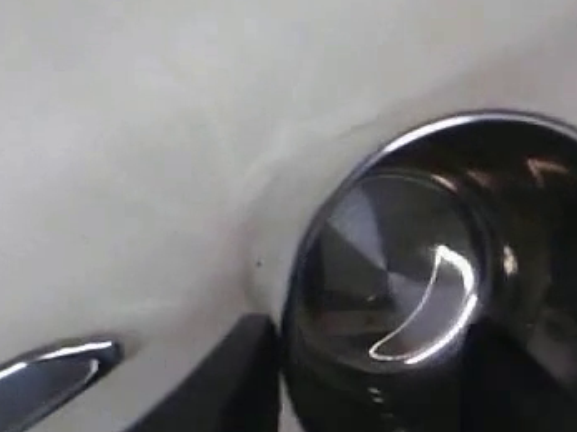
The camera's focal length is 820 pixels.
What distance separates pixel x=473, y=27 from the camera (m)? 0.207
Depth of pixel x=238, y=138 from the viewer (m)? 0.201
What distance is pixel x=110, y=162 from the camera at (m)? 0.198
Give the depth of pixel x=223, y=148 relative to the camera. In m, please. 0.201
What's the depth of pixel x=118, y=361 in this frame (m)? 0.201
